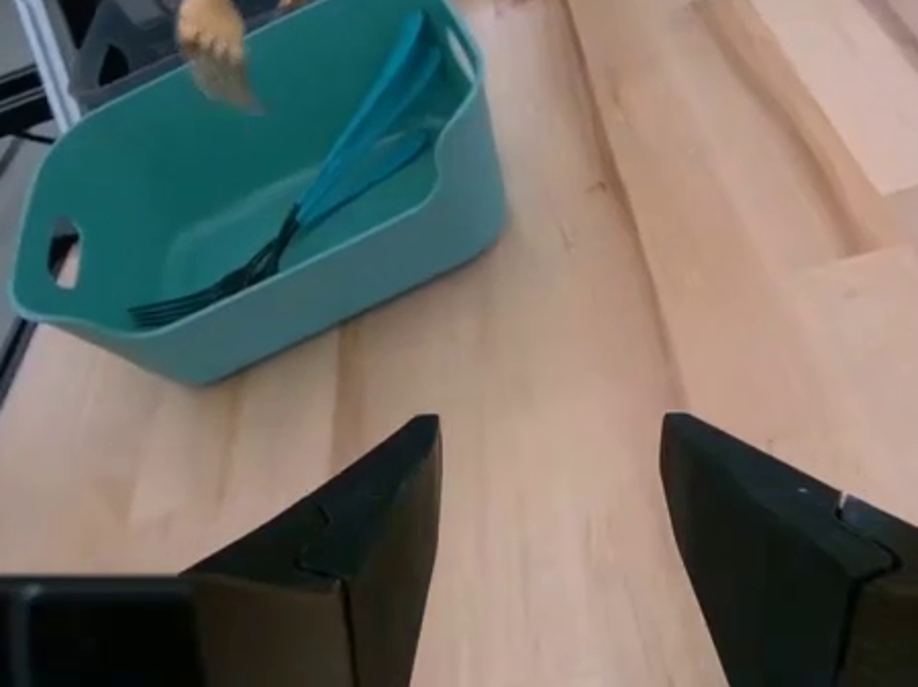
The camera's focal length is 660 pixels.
range to the rectangular teal plastic tray seen at 443,178 from gripper tips: 0.161 m
